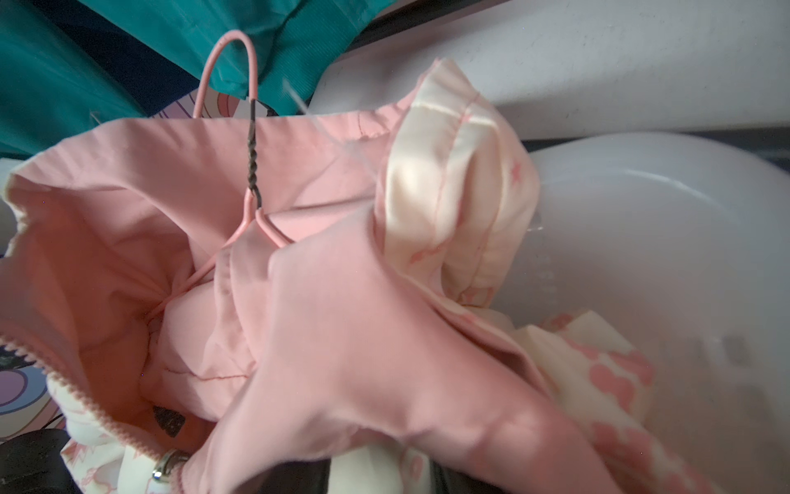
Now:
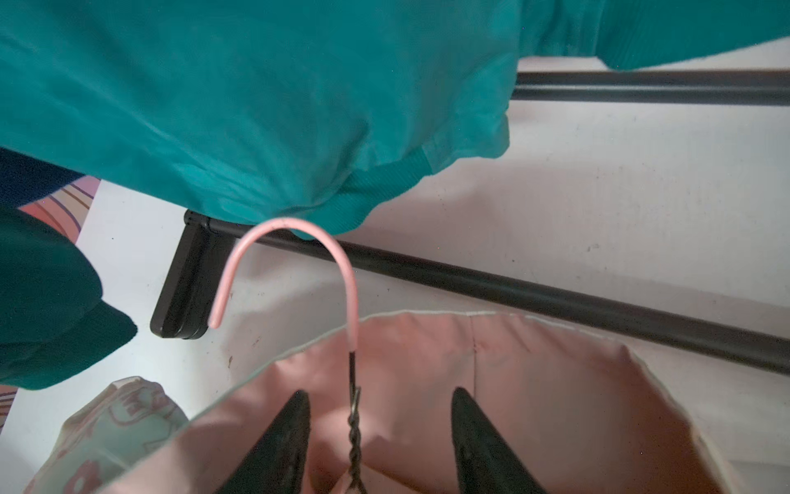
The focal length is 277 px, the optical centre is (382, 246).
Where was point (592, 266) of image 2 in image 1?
[567, 133]
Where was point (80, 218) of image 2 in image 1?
hidden
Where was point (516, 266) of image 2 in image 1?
hidden
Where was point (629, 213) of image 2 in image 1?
[615, 70]
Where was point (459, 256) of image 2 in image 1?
hidden
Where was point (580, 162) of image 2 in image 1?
[563, 37]
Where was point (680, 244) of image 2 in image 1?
[677, 85]
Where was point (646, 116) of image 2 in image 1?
out of view
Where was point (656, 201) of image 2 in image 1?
[649, 48]
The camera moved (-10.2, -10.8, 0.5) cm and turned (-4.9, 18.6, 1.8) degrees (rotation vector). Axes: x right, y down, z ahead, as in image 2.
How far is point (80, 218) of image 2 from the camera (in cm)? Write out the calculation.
In image 1: hidden, so can't triangulate
Estimated depth ≈ 44.9 cm
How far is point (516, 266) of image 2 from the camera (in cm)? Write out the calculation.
In image 1: hidden, so can't triangulate
Estimated depth ≈ 22.7 cm
